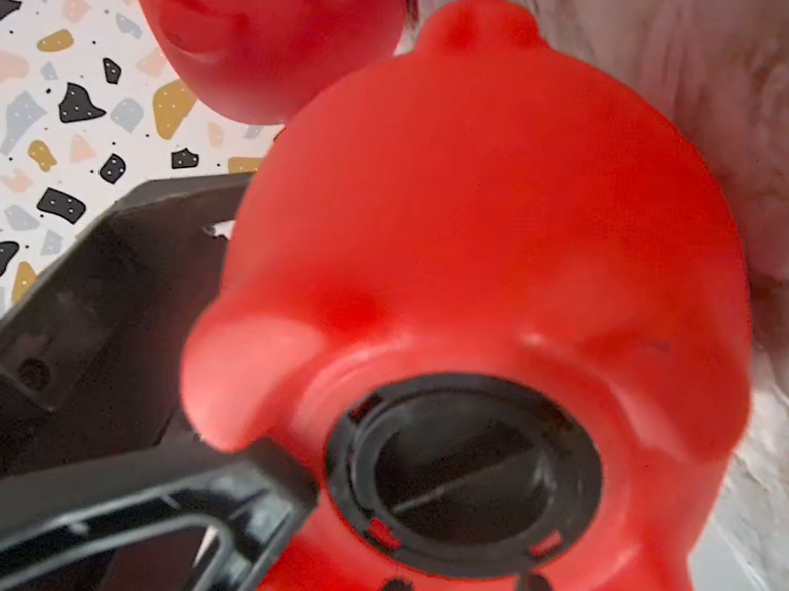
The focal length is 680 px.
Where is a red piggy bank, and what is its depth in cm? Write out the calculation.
Pixel: (473, 326)
Edge pixels: (190, 335), (747, 352)
Span in pixels = sqrt((747 - 190)^2 + (352 - 335)^2) = 557 px
Real span: about 7.6 cm
Distance from the camera = focal length * real span / span in pixels = 680 * 7.6 / 557 = 9.3 cm
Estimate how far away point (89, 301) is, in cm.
17.6
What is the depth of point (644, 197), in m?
0.099
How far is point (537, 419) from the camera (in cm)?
9.6
